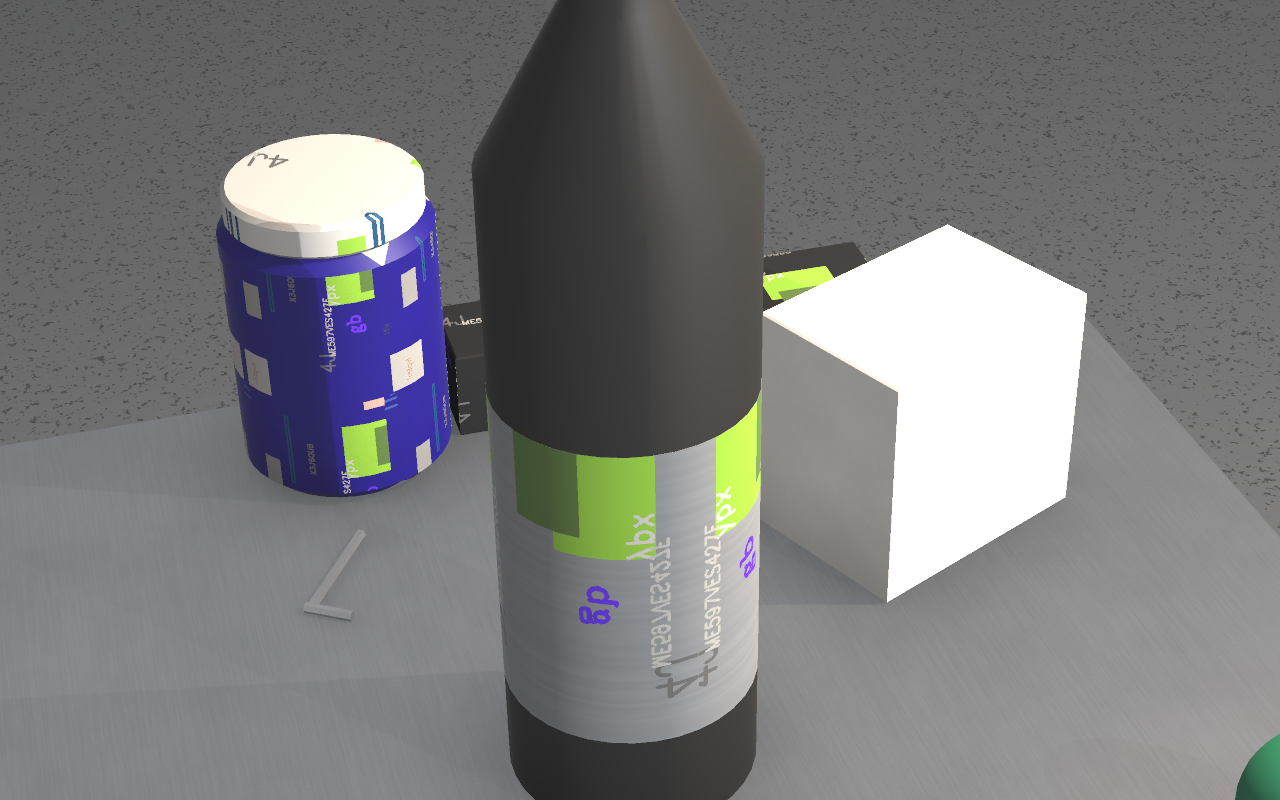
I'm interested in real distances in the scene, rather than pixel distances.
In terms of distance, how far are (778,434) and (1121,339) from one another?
5.645ft

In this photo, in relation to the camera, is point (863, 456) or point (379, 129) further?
point (379, 129)

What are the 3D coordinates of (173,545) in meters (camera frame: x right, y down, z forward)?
(-0.187, 0.058, 0.909)

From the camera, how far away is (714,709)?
753 mm

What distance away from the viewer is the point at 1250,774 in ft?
2.39

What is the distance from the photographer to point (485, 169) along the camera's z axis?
0.66 metres

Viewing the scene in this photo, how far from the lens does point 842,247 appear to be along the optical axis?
3.348ft

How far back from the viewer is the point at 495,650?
0.85 m

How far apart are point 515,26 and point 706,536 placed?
2.63m

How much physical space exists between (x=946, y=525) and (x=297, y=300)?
265mm

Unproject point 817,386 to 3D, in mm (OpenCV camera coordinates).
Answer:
(67, -5, 852)

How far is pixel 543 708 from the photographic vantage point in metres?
0.75

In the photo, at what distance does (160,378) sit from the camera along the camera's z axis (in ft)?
8.20

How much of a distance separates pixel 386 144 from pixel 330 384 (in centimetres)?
10.2

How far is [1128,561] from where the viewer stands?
35.01 inches

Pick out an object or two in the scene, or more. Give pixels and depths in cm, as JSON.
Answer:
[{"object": "hex key", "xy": [329, 581], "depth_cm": 88.2}]

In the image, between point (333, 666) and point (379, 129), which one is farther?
point (379, 129)
